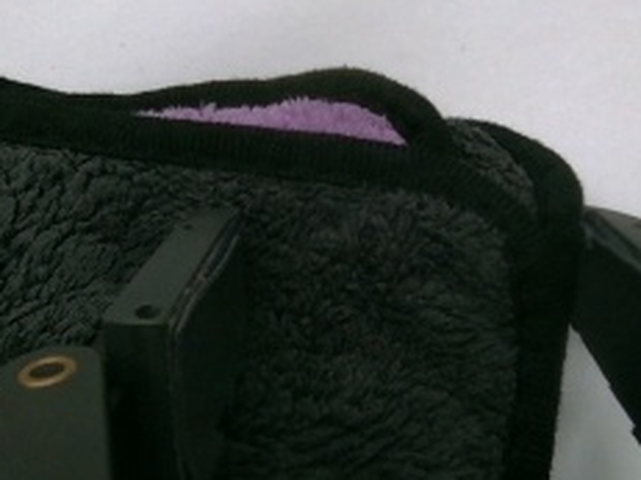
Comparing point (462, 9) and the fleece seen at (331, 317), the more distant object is point (462, 9).
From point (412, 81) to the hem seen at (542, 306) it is 7.1 centimeters.
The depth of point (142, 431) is 6.7 centimeters.
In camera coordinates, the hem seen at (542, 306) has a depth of 8.8 centimeters.
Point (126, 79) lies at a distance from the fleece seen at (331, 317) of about 9.1 centimeters.
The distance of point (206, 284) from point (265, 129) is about 3.3 centimeters.
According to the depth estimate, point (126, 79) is 14.7 centimeters from the camera.
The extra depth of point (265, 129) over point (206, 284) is 2.3 centimeters.
